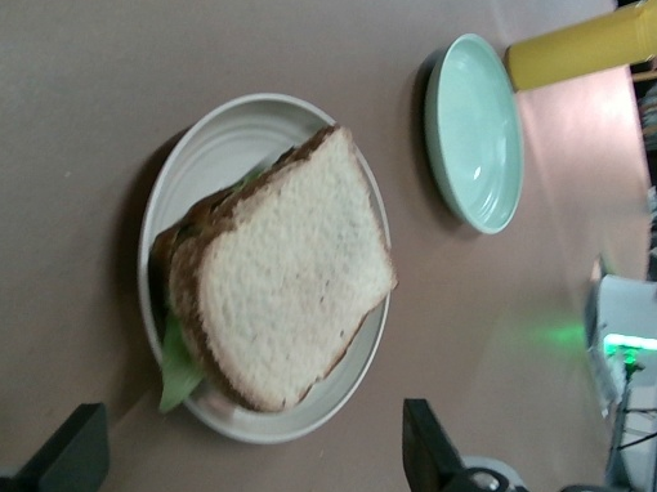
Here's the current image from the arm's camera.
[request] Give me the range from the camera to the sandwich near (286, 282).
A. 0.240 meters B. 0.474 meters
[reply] A. 0.240 meters
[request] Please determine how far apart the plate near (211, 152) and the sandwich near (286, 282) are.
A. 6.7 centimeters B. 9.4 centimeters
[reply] B. 9.4 centimeters
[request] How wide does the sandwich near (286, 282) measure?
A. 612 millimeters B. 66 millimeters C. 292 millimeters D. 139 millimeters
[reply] D. 139 millimeters
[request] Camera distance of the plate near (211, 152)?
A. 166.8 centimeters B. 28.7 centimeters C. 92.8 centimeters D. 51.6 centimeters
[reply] B. 28.7 centimeters
